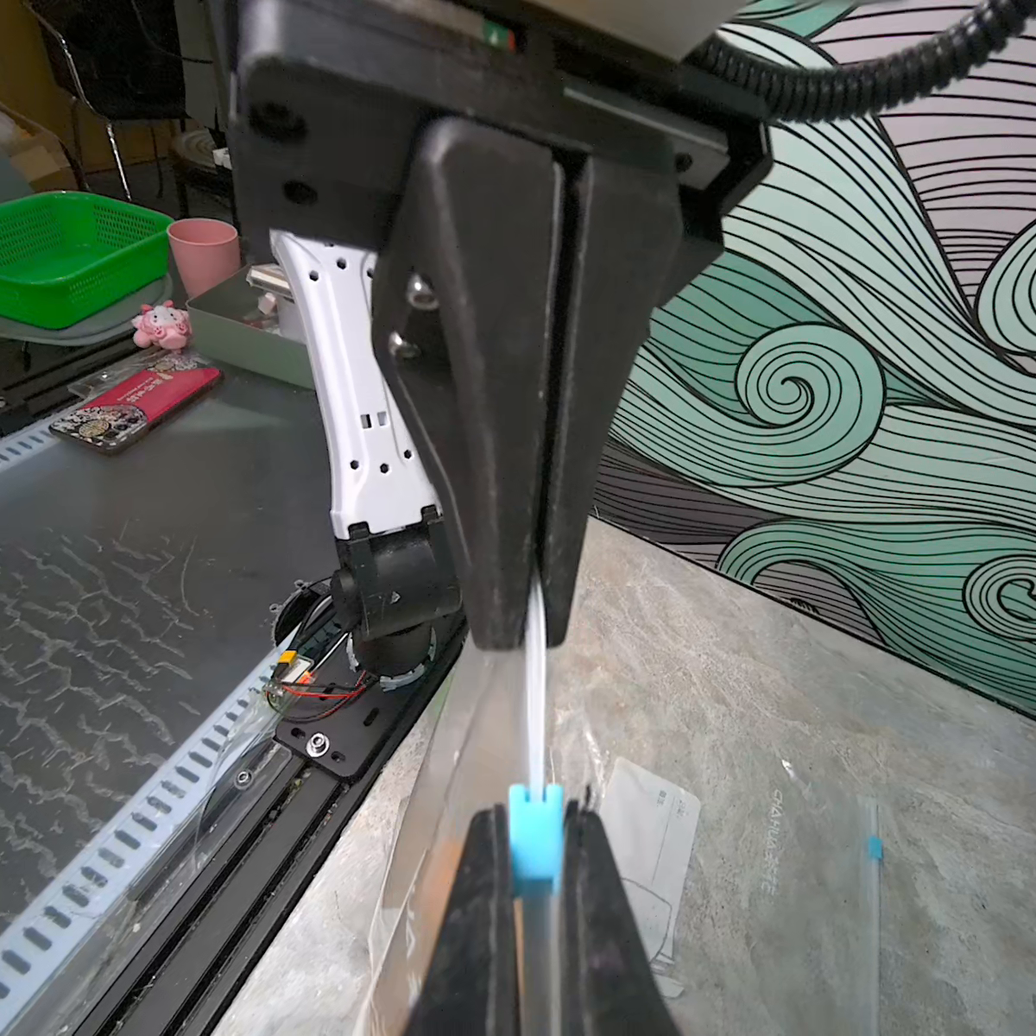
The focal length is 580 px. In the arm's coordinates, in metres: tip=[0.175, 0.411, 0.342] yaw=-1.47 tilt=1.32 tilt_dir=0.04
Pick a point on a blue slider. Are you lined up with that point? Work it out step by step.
Blue slider: pixel (533, 837)
Going straight down, the gripper lands at: (551, 845)
Error right in the picture: about -0.004 m
Error up in the picture: about -0.003 m
Picture right, in the arm's axes = (cos(yaw), sin(yaw)) = (cos(-1.47), sin(-1.47)) = (0.101, -0.995)
Picture up, in the arm's axes = (-sin(yaw), cos(yaw)) = (0.995, 0.101)
Move = error right * picture right + error up * picture up = -0.004 * (0.101, -0.995) + (-0.003) * (0.995, 0.101) = (-0.003, 0.004) m
Target = tip + move = (0.175, 0.411) + (-0.003, 0.004) = (0.172, 0.415) m
Distance to move = sqrt((-0.003)^2 + 0.004^2) = 0.005 m
Lined up (within 0.02 m)? 0.005 < 0.02, so yes
